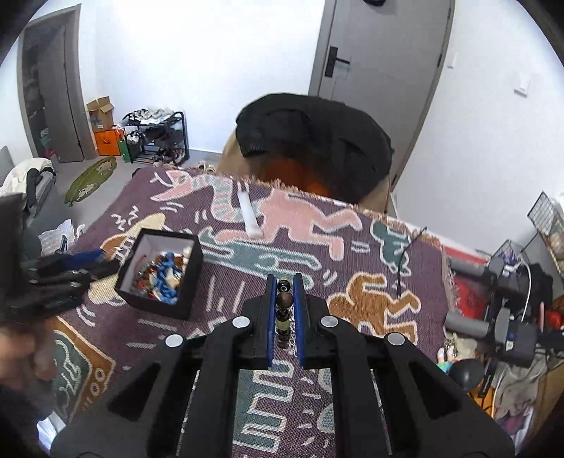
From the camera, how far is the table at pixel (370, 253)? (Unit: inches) 15.7 inches
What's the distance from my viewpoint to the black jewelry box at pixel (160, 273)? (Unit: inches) 11.2 inches
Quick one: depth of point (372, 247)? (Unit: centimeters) 41.0 centimeters
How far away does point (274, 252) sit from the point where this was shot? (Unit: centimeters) 37.9 centimeters
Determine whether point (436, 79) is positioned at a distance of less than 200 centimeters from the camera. yep
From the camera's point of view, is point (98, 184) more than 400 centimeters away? nope
